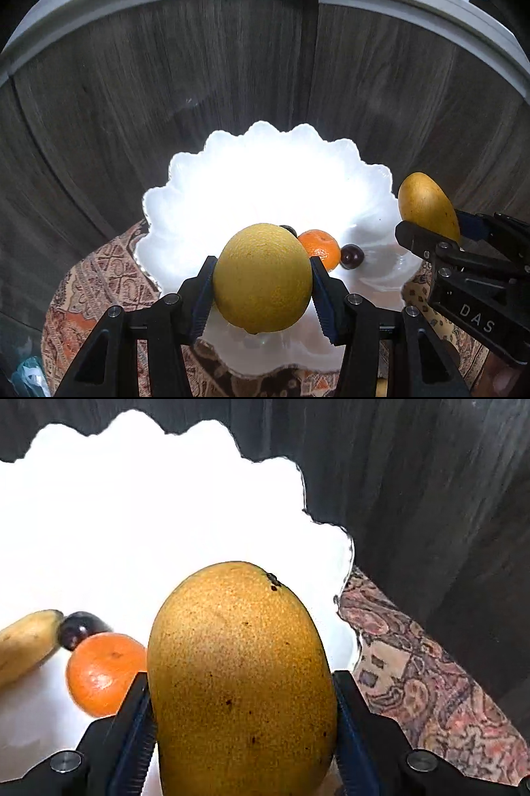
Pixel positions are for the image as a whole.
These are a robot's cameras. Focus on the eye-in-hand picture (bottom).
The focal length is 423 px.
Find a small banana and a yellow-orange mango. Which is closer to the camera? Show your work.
Small banana: at (15, 650), depth ≈ 21.3 cm
Yellow-orange mango: at (241, 701), depth ≈ 9.0 cm
Compare the depths: 9.0 < 21.3
Closer to the camera: yellow-orange mango
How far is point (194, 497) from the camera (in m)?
0.27
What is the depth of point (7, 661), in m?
0.21
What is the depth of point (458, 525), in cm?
24.5
